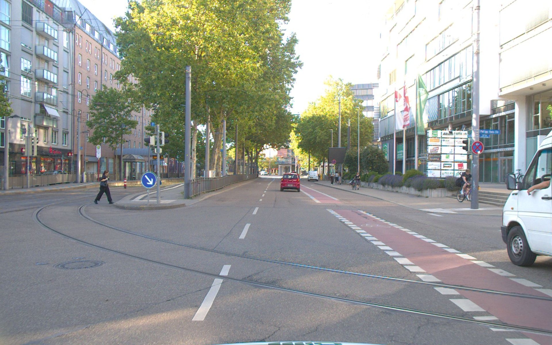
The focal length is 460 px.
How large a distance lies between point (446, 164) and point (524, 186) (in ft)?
77.2

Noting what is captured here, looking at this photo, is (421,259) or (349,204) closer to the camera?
(421,259)

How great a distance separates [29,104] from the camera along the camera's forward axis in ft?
187

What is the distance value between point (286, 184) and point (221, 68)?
1253cm

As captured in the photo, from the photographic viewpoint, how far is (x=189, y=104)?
24860 mm

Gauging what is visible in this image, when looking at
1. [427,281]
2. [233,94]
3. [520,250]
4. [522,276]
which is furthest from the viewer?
[233,94]

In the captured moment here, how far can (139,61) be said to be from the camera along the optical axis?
25.5 metres

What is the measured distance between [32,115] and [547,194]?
61.9 metres

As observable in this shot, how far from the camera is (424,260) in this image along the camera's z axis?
27.5 ft

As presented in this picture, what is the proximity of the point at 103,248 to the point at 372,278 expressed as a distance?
5508 millimetres

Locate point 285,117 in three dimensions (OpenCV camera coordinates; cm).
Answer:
(75, -817, 7672)

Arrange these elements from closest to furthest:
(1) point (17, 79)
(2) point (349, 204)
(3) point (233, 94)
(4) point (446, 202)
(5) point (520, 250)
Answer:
(5) point (520, 250) < (2) point (349, 204) < (4) point (446, 202) < (3) point (233, 94) < (1) point (17, 79)

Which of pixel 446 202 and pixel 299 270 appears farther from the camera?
pixel 446 202

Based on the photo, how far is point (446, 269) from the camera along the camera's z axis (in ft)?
24.6

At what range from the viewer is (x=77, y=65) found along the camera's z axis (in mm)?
71292

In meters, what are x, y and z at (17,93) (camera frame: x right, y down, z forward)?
(-30.70, -8.50, 54.14)

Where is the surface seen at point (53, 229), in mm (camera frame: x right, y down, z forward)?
(-6021, 1506, 12307)

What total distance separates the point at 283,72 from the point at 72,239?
40489 millimetres

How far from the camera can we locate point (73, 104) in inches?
2753

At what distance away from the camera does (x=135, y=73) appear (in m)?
26.7

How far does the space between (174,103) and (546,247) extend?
21.8 metres

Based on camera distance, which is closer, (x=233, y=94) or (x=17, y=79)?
(x=233, y=94)

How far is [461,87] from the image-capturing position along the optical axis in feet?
146
